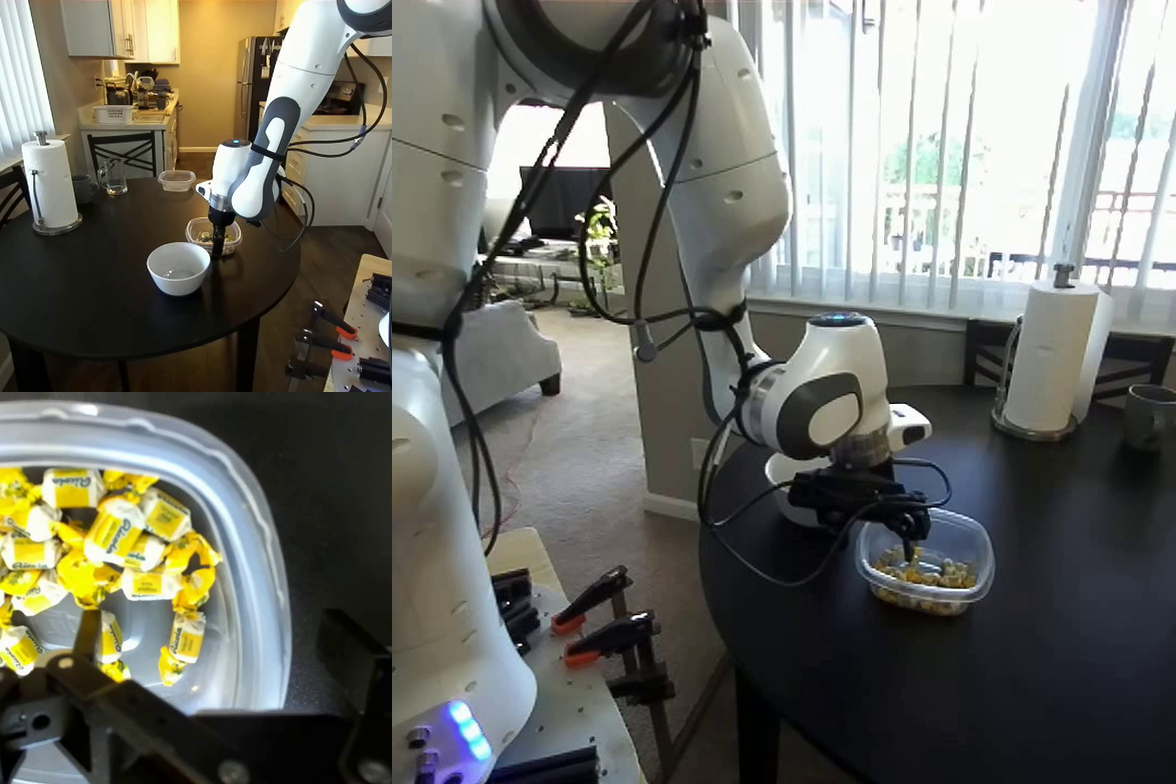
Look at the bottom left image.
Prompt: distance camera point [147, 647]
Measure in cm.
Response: 19.5 centimeters, roughly.

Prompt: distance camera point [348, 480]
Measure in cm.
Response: 16.2 centimeters, roughly.

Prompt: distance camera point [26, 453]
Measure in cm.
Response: 11.0 centimeters, roughly.

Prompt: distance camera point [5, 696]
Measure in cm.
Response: 9.4 centimeters, roughly.

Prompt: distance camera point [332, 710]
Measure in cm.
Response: 21.5 centimeters, roughly.

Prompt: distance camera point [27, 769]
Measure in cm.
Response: 16.9 centimeters, roughly.

